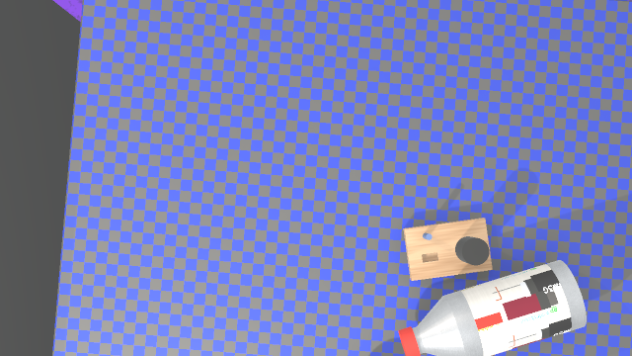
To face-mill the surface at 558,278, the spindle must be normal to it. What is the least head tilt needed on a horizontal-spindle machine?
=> 49 degrees
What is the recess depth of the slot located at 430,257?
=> 0.005 metres
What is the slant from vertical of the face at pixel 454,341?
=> 57 degrees
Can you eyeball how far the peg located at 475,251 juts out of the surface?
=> 0.037 metres
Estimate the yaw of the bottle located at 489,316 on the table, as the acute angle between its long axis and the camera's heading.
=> 70 degrees
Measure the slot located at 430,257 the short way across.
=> 0.008 metres
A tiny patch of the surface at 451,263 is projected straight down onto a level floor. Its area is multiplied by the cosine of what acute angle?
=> 0 degrees
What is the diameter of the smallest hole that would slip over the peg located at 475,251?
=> 0.027 metres
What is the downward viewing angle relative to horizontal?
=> 88 degrees
